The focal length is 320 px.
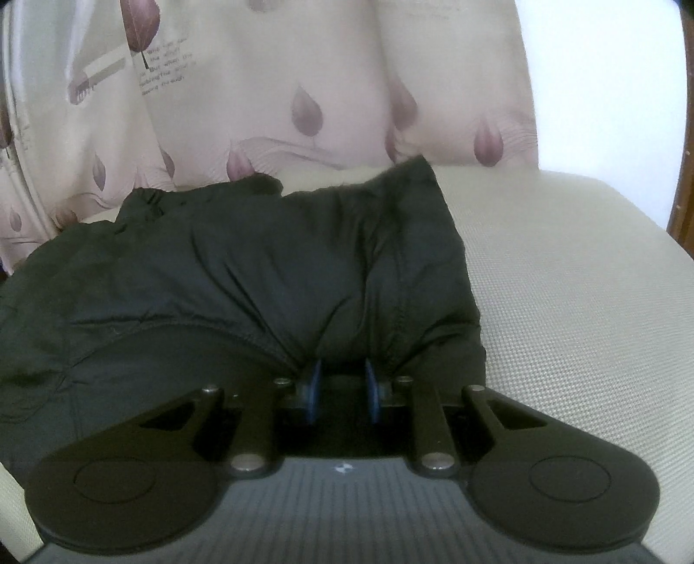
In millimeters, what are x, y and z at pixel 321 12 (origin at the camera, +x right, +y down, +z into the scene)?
(-27, -404, 349)

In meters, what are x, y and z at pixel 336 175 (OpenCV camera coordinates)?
(-0.006, -0.170, 0.485)

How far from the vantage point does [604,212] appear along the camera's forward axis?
1.028 ft

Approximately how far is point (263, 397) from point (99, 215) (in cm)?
75.9

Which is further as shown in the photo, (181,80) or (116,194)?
(116,194)

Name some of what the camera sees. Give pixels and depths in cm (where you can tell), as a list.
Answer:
- black jacket (260, 269)
- leaf-print curtain (304, 87): 43.2 cm
- cream mattress (564, 282): 22.2 cm

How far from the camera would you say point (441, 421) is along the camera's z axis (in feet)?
0.217

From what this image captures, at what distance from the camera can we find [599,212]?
315 millimetres

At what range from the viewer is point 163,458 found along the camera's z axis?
0.049 m

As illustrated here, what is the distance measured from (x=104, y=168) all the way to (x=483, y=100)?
29.93 inches

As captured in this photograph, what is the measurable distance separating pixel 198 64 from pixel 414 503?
1.884 ft

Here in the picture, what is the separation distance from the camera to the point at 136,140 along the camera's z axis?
0.504 m

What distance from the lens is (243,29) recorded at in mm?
367

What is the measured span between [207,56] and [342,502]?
56.7 centimetres

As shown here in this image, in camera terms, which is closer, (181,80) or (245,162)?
(181,80)

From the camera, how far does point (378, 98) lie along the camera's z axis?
1.403 ft

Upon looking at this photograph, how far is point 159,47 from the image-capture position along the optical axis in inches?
13.52
